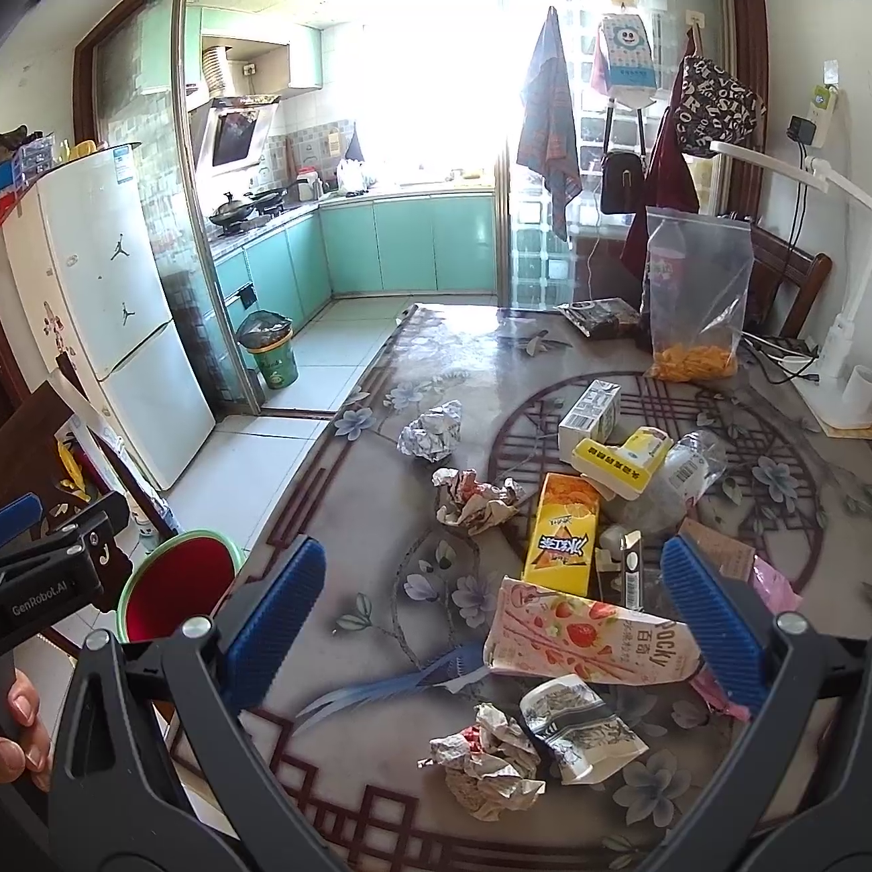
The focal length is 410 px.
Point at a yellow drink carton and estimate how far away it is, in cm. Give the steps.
Location: (561, 534)
Edges: (530, 527), (595, 539)
Apparent size = √((595 − 530)² + (539 − 527)²) = 66 px
Real size ≈ 6.0 cm
Distance = focal length × real size / apparent size = 410 × 6.0 / 66 = 37.3 cm
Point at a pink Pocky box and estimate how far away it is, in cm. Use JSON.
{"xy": [585, 641], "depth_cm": 27.0}
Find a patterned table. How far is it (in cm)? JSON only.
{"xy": [377, 591], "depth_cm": 35.6}
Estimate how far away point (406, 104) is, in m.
2.344
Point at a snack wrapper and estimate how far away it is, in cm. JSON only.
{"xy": [581, 728], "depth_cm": 23.1}
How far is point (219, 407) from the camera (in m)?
1.798
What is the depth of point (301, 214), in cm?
226.6
